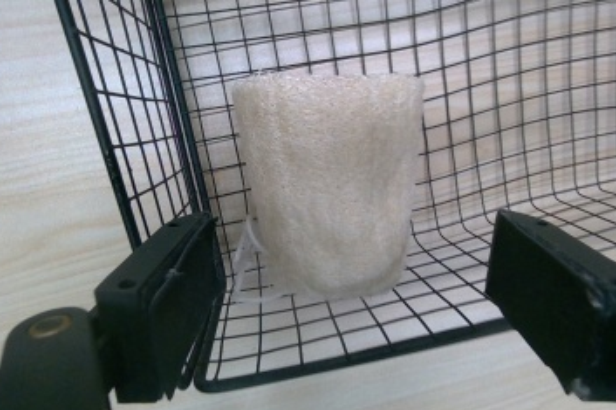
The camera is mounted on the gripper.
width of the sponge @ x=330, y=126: 6 cm
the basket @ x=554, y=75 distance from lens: 19 cm
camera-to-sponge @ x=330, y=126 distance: 11 cm
